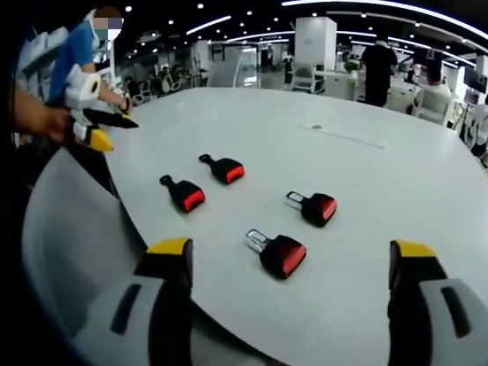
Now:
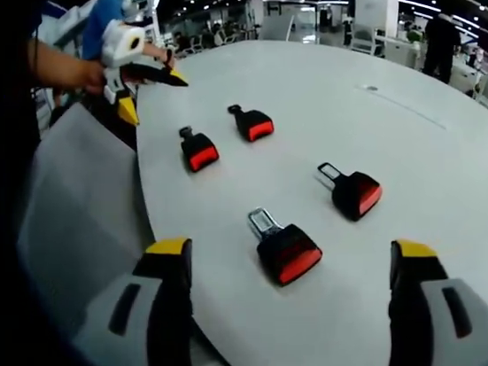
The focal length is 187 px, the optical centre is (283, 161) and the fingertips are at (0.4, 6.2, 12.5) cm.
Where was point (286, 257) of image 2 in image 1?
[283, 255]
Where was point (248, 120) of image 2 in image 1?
[221, 166]
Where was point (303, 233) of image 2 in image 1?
[290, 238]
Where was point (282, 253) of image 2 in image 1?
[279, 253]
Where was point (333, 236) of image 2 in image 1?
[309, 239]
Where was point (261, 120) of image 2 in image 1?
[233, 166]
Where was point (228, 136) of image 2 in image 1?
[207, 181]
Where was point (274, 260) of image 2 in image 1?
[274, 261]
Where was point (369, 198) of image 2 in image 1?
[328, 209]
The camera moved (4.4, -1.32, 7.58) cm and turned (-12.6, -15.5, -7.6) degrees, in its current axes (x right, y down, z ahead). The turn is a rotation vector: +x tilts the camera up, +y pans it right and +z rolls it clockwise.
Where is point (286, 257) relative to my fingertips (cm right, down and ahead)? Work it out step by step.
Same point in image 1: (283, 255)
Lens distortion: small
With the camera's turn undone = (283, 255) rotated by (12.6, 15.5, 7.6) degrees = (323, 212)
Disparity in y = 212 - 257 = -45 px
Pixels from centre = 212 - 161 = 51 px
Depth = (focal length × move down - pixels from centre × move ahead) / disparity = (187 × (-1.32) - 51 × 7.58) / (-45) = (-246.84 - 386.58) / (-45) = -633.42 / (-45) = 14.1 cm
Right of the camera ≈ 0.3 cm
Down from the camera ≈ 8.0 cm
From the fingertips = (right, down, depth) - fingertips = (0.3, 8.0, 14.1) - (0.4, 6.2, 12.5) = (-0.1, 1.8, 1.6) cm
Would the fingertips close on that exact spot? no
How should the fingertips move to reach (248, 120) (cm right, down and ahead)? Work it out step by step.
Same point in image 1: (221, 166)
Lens distortion: small
With the camera's turn undone = (221, 166) rotated by (12.6, 15.5, 7.6) degrees = (276, 120)
Disparity in x = 276 - 248 = 28 px
Pixels from centre = 276 - 283 = -7 px
Depth = (focal length × move right - pixels from centre × move ahead) / disparity = (187 × 4.4 - (-7) × 7.58) / 28 = (822.8 - (-53.06)) / 28 = 875.86 / 28 = 31.3 cm
Right of the camera ≈ -6.0 cm
Down from the camera ≈ -7.1 cm
From the fingertips = (right, down, depth) - fingertips = (-6.0, -7.1, 31.3) - (0.4, 6.2, 12.5) = (-6.4, -13.3, 18.8) cm
Would the fingertips close on that exact spot? no
